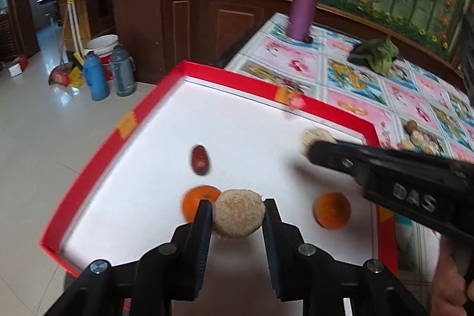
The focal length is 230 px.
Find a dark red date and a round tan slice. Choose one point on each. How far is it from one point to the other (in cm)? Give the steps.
Dark red date: at (201, 159), depth ≈ 19.1 cm
Round tan slice: at (238, 217), depth ≈ 10.3 cm
Difference across the image ≈ 3.8 cm
Depth difference = 19.1 - 10.3 = 8.8 cm
Distance = sqrt(difference across the image^2 + depth difference^2) = sqrt(3.8^2 + 8.8^2) = 9.6 cm
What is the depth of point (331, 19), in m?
1.070
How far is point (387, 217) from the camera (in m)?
0.172
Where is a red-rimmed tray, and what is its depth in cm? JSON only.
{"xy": [100, 161], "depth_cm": 17.0}
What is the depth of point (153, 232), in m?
0.157
